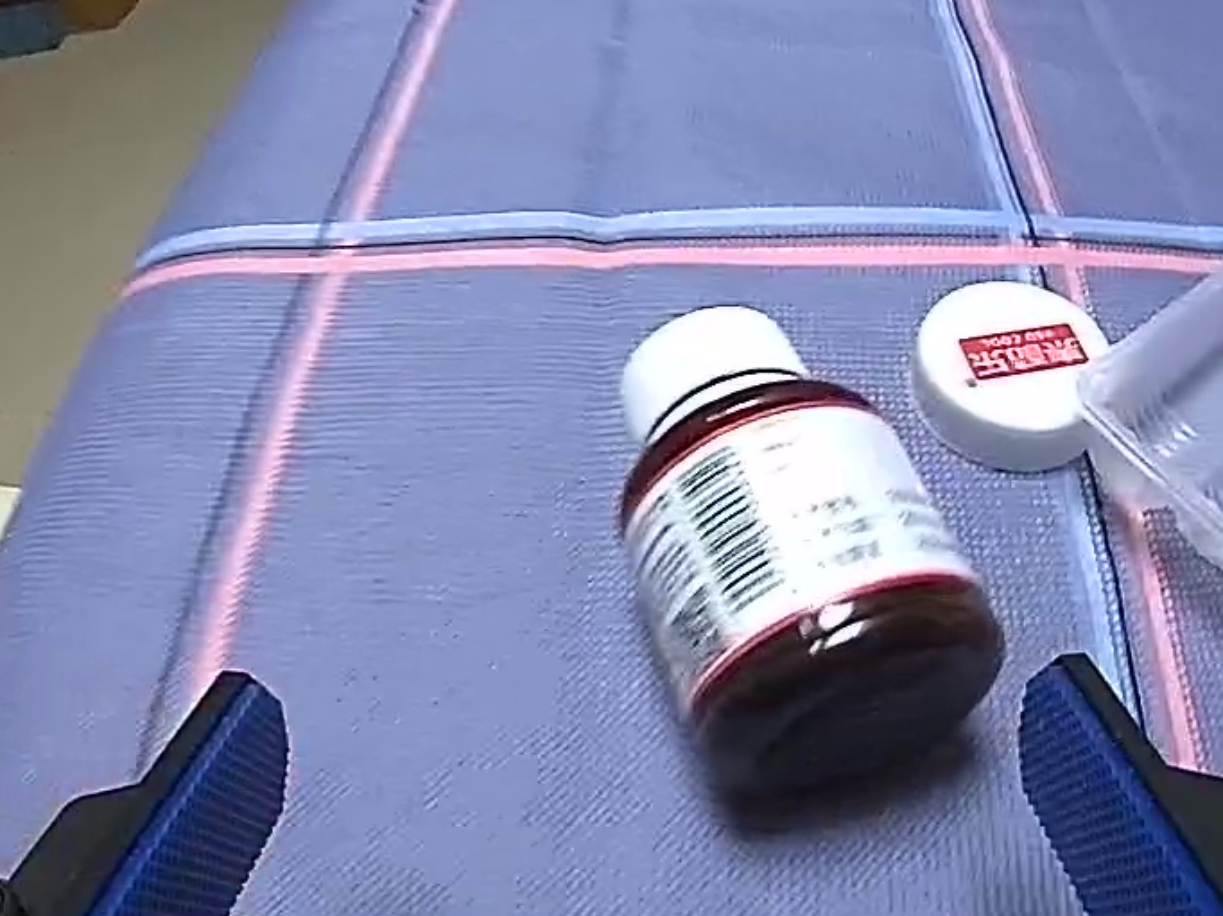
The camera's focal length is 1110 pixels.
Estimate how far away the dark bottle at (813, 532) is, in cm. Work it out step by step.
Real size: about 4.1 cm
Opposite edges: (637, 606), (925, 486)
Size in pixels = sqrt((925 - 637)^2 + (606 - 486)^2) = 312 px
Depth = focal length * real size / size in pixels = 1110 * 4.1 / 312 = 14.6 cm
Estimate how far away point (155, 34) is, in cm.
187.7
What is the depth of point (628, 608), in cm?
17.6
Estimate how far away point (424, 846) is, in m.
0.149
